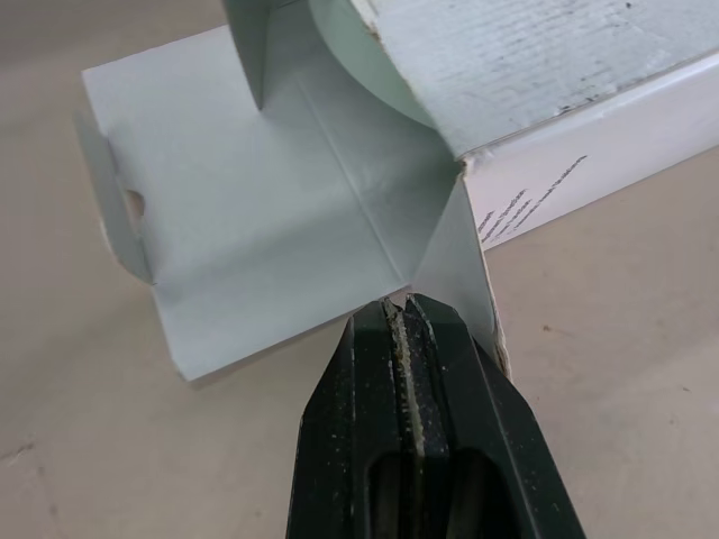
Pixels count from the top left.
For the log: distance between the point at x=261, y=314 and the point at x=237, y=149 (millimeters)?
72 mm
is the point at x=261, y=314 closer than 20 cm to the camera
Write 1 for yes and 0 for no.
1
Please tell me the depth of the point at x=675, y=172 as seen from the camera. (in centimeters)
16.0 cm
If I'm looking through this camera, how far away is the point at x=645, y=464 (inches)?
5.4 in
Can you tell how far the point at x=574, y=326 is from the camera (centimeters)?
14.6 cm
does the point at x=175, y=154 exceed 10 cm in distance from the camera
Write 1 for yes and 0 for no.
1
